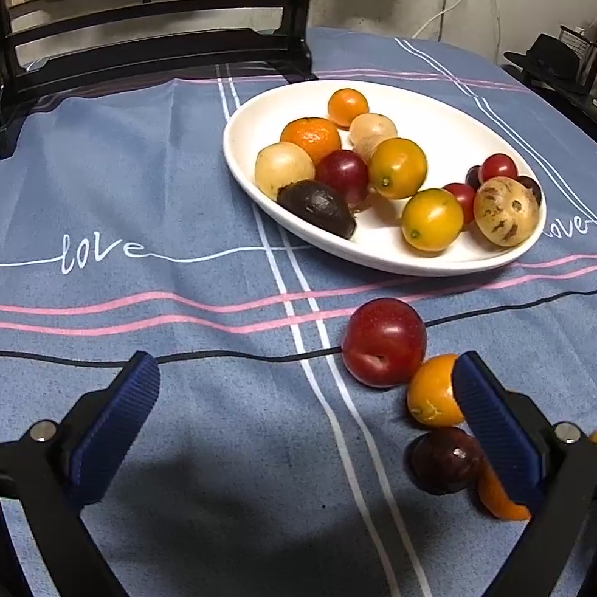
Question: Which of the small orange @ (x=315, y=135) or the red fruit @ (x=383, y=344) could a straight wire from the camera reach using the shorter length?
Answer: the red fruit

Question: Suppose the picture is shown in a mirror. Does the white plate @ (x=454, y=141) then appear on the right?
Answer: no

